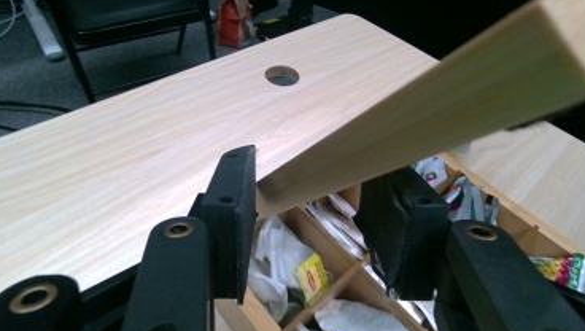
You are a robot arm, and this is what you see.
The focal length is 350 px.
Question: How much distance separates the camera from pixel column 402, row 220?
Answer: 0.078 m

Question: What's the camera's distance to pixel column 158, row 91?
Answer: 0.441 m

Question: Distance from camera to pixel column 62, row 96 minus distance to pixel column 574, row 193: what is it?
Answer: 0.873 m

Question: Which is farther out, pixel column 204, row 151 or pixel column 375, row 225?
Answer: pixel column 204, row 151

